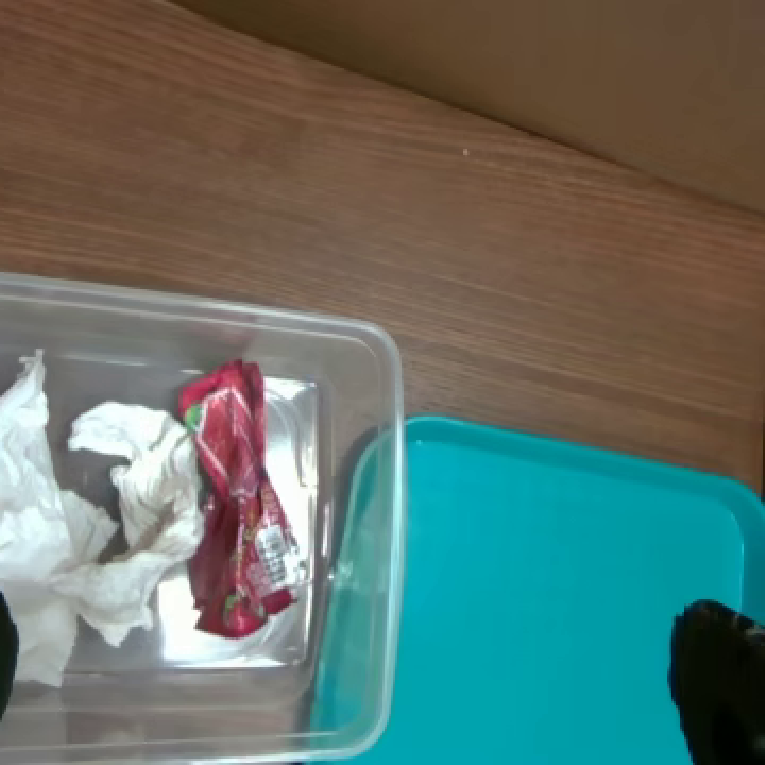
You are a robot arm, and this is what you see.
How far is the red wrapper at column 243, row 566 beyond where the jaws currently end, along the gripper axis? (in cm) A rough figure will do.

roughly 20 cm

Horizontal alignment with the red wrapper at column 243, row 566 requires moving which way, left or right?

left

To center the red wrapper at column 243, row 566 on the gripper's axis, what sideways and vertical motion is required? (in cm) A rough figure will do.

left 5 cm, then down 16 cm

